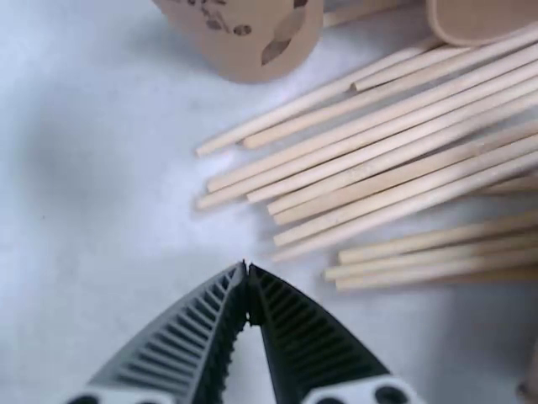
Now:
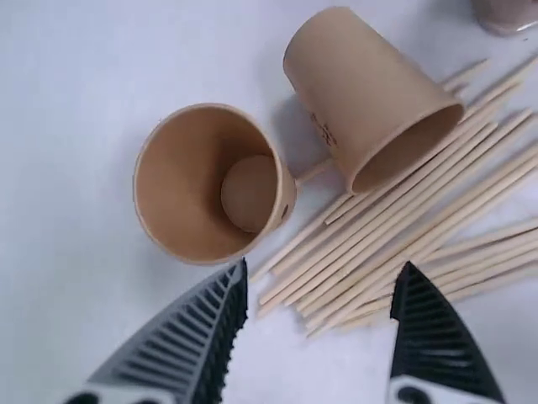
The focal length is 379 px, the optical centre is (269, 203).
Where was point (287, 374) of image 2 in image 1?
hidden
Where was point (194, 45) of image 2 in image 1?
out of view
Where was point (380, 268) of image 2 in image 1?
[429, 176]
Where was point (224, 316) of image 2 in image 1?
on the gripper
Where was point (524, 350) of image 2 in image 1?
out of view
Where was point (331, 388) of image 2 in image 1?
hidden
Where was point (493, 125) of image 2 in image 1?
out of view
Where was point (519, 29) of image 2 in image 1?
out of view
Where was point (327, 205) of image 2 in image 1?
[366, 64]
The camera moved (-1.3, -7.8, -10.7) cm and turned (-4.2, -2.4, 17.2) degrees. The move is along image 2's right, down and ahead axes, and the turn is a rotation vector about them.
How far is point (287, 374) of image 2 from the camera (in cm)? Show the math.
Same point in image 1: hidden, so can't triangulate
Depth ≈ 25.4 cm
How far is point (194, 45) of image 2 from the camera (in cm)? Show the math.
Same point in image 1: out of view, so can't triangulate
Depth ≈ 27.5 cm
